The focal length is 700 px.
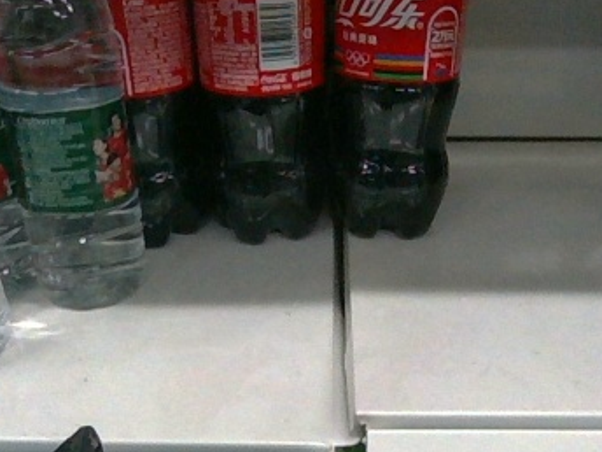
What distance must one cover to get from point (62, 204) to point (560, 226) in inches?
12.53

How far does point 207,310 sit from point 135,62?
0.147 meters

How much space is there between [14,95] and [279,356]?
18.5 centimetres

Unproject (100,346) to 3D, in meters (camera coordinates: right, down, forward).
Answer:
(-0.108, 0.065, 0.375)

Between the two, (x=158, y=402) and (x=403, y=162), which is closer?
(x=158, y=402)

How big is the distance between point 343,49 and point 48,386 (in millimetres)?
246

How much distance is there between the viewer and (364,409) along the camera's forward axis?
0.996 feet

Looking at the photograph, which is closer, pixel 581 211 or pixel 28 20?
pixel 28 20

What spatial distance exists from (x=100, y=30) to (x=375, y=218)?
7.82 inches

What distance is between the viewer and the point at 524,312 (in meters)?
0.377

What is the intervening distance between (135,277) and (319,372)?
0.428ft

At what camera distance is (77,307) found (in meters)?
0.404

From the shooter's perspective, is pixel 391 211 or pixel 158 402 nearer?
pixel 158 402

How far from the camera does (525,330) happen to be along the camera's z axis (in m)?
0.362

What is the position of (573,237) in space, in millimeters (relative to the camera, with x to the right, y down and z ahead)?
(180, 8, 458)

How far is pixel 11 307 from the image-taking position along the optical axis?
1.339ft

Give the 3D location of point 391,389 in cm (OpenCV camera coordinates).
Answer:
(4.2, 7.6, 31.7)

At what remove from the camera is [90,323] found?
0.394 meters

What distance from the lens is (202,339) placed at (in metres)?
0.379

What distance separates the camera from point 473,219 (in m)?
0.485

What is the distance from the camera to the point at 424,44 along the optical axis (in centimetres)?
40.0
